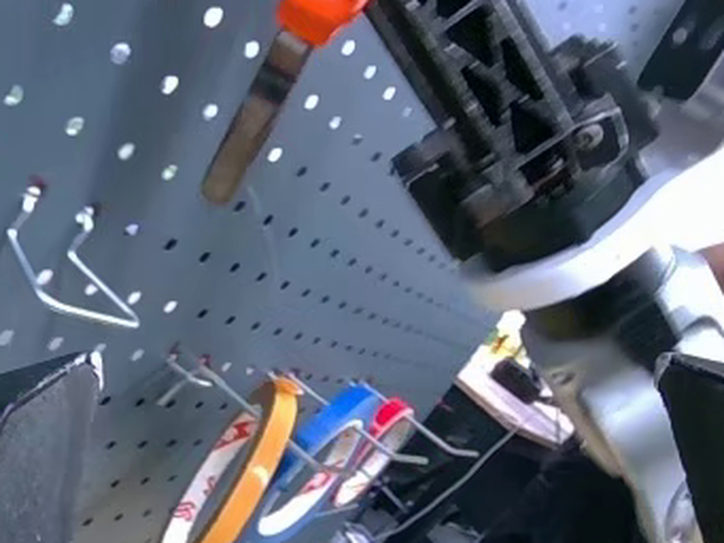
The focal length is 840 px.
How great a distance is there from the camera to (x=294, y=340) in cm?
48.2

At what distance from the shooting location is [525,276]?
0.218 m

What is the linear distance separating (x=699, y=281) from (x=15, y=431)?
204 mm

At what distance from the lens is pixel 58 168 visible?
0.259 metres

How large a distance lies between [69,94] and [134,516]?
30.8 cm

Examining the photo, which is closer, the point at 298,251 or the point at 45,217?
the point at 45,217

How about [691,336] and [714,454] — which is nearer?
[714,454]

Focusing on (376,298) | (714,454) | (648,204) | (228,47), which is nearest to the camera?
(714,454)

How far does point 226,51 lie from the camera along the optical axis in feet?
0.947

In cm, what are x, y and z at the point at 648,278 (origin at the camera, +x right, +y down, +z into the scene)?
(7.7, 0.2, 22.9)

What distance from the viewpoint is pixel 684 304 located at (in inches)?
9.19

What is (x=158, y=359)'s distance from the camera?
0.374m

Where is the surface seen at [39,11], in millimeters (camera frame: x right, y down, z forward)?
(-85, -68, 221)

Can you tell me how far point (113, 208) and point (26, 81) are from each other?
6.8 centimetres

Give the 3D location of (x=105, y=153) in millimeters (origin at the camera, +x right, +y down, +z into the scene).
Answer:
(-83, -38, 271)

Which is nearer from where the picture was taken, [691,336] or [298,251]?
[691,336]

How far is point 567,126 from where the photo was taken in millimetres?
195

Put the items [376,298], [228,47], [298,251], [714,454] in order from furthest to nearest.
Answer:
1. [376,298]
2. [298,251]
3. [228,47]
4. [714,454]

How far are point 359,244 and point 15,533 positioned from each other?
15.56 inches

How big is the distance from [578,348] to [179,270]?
0.171 m

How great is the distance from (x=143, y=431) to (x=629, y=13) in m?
0.401

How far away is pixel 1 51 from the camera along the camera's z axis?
218 mm

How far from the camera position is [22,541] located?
77 mm
